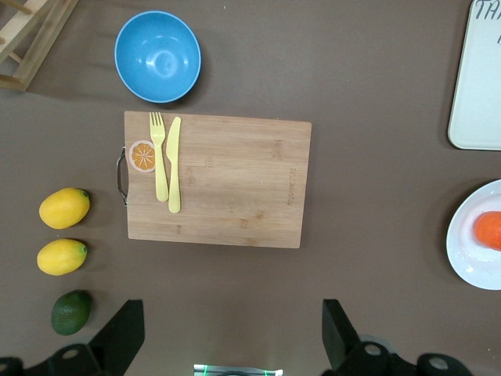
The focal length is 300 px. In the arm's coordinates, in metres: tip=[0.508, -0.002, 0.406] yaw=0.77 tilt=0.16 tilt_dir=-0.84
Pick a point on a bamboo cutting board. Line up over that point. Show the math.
Bamboo cutting board: at (244, 164)
Going straight down, the gripper lands at: (248, 170)
Offset right in the picture ≈ -0.007 m
Offset up in the picture ≈ 0.011 m
Picture right, in the arm's axes = (cos(yaw), sin(yaw)) = (cos(0.77), sin(0.77)) = (0.718, 0.696)
Picture up, in the arm's axes = (-sin(yaw), cos(yaw)) = (-0.696, 0.718)
Move = offset right × picture right + offset up × picture up = -0.007 × (0.718, 0.696) + 0.011 × (-0.696, 0.718) = (-0.013, 0.003) m
Target = tip + move = (0.508, -0.002) + (-0.013, 0.003) = (0.495, 0.001) m
Distance to move = √((-0.013)² + 0.003²) = 0.013 m
Lined up already (within 0.02 m)? 0.013 < 0.02, so yes
